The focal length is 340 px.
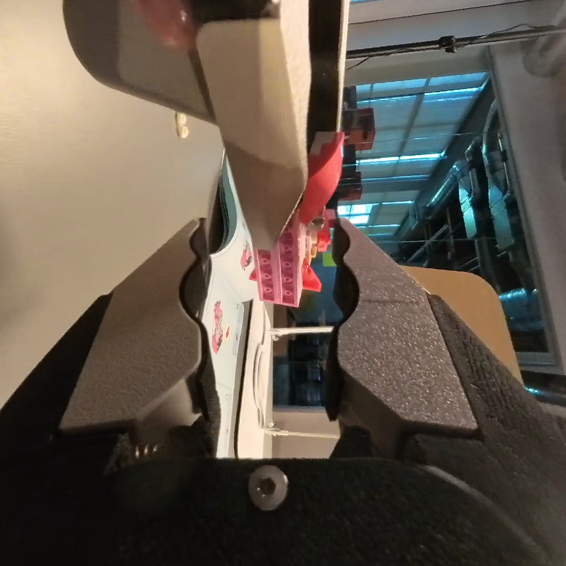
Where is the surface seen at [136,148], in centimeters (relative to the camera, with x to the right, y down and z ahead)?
(-8.5, -7.9, 18.7)

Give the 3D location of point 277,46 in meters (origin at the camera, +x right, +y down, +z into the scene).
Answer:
(-0.001, -0.042, 0.056)

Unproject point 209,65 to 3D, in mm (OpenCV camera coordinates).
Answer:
(-14, -41, 60)

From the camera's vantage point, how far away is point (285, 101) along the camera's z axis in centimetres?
6.6

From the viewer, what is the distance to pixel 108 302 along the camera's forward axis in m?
0.09

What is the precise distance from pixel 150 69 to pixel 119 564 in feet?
0.30

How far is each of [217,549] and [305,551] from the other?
0.01 m

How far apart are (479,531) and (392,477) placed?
12mm

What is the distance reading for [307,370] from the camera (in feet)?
14.73

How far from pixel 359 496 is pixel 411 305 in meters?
0.05

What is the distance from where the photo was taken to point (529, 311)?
11.841ft

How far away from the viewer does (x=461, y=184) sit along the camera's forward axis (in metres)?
4.67

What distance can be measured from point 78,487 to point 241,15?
0.08 meters

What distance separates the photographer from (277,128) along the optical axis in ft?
0.23

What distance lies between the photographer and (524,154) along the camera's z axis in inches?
113.34

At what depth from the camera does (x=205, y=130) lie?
300 millimetres

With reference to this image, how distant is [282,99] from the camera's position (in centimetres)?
6.5
